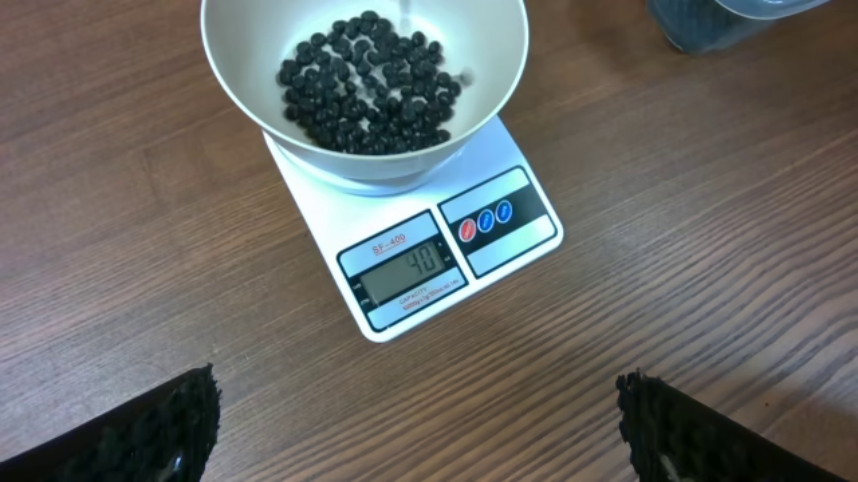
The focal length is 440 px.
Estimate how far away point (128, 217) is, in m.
0.28
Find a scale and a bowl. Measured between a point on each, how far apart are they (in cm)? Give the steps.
Scale: at (424, 234), depth ≈ 27.9 cm
Bowl: at (255, 28), depth ≈ 25.0 cm
Gap in the image plane ≈ 15.4 cm
Depth gap = 27.9 - 25.0 = 2.9 cm
Total distance = √(gap in the image plane² + depth gap²) = √(15.4² + 2.9²) = 15.7 cm
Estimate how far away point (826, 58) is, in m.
0.39
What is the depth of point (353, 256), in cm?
26.9
